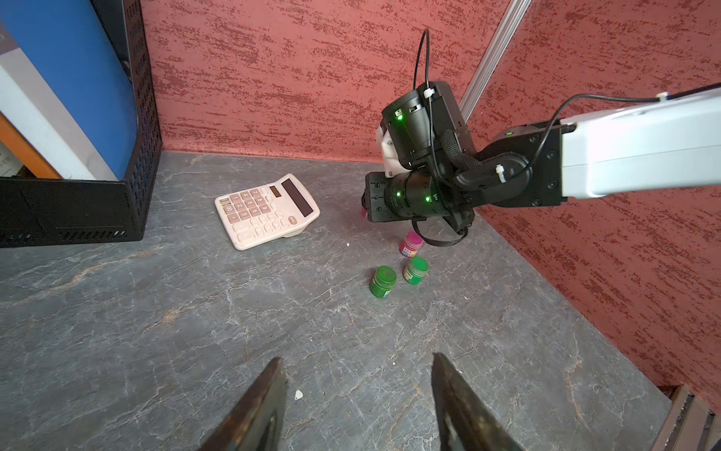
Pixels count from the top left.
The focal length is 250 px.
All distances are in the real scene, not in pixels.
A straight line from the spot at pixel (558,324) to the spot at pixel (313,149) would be 64.9 cm long.
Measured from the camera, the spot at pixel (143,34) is 39.3 cm away.
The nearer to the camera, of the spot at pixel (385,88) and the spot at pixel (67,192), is the spot at pixel (67,192).
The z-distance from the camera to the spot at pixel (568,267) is 61.2 cm.
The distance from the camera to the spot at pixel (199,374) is 25.9 cm.
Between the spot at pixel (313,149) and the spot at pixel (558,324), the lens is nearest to the spot at pixel (558,324).
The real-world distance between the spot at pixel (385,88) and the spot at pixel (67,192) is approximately 60.8 cm.
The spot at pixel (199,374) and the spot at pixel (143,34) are 47.4 cm apart.
